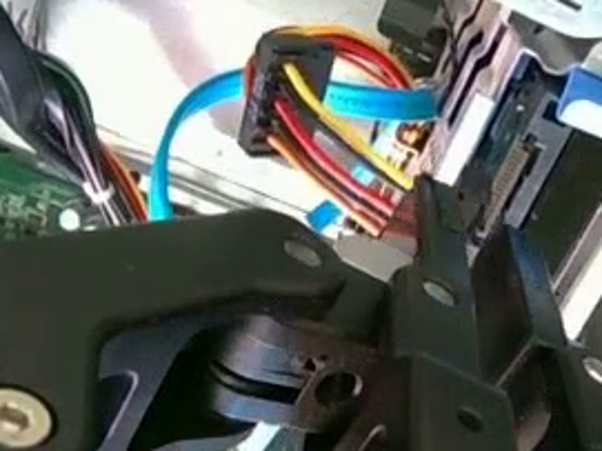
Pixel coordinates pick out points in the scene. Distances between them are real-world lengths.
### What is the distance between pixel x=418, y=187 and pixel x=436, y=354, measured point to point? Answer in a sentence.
Pixel x=436, y=354 lies at a distance from pixel x=418, y=187 of about 55 millimetres.

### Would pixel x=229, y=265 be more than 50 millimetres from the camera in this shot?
yes

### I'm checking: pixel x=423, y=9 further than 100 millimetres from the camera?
yes

